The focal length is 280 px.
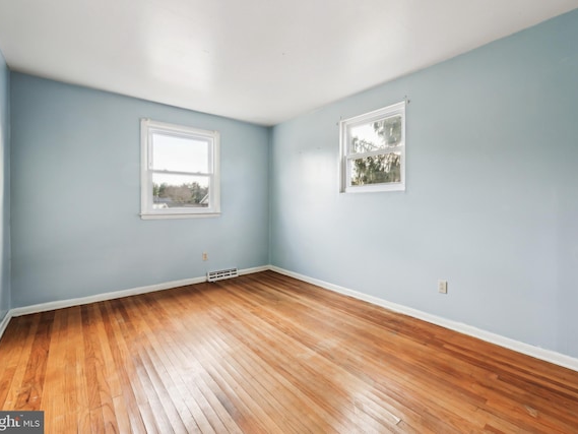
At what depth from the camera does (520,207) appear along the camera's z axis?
85.0 inches

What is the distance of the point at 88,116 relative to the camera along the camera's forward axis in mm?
3371

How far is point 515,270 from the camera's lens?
7.18 feet

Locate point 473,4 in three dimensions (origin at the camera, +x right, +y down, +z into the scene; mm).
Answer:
(1288, -1475, 1871)

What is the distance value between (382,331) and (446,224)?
3.93ft

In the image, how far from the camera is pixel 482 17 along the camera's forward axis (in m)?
2.00

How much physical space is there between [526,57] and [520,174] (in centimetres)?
92

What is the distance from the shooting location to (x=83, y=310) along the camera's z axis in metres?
3.16

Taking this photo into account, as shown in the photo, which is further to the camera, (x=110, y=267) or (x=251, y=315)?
(x=110, y=267)

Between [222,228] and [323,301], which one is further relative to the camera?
[222,228]

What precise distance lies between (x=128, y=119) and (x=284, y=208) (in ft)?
8.25

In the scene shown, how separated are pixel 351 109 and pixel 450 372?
9.74 ft

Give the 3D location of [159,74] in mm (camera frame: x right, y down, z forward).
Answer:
(-1371, -1516, 2994)

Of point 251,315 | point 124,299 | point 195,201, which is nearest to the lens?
point 251,315

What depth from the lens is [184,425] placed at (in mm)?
1476

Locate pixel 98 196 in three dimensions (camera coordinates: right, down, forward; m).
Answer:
(-2.32, -0.25, 3.45)

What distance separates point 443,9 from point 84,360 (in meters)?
3.69

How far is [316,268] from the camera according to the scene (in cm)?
410

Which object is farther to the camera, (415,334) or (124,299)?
(124,299)

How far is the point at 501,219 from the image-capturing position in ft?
7.42

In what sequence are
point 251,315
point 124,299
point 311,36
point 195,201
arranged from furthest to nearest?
1. point 195,201
2. point 124,299
3. point 251,315
4. point 311,36

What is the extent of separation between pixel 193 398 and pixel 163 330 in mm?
1115

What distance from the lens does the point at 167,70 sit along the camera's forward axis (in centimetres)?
290
